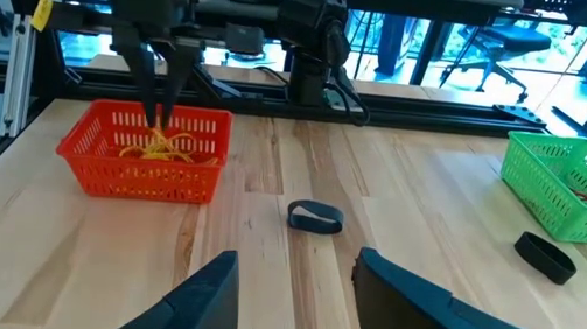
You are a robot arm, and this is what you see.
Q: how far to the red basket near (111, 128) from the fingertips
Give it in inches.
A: Approximately 14.9 in.
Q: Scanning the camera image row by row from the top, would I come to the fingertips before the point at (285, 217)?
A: No.
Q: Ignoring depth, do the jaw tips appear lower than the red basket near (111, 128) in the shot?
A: Yes.
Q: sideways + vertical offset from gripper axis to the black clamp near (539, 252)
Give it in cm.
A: You'd move 25.3 cm to the right and 11.6 cm down.
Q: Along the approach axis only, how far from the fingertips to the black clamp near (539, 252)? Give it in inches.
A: Roughly 8.8 in ahead of the tips.
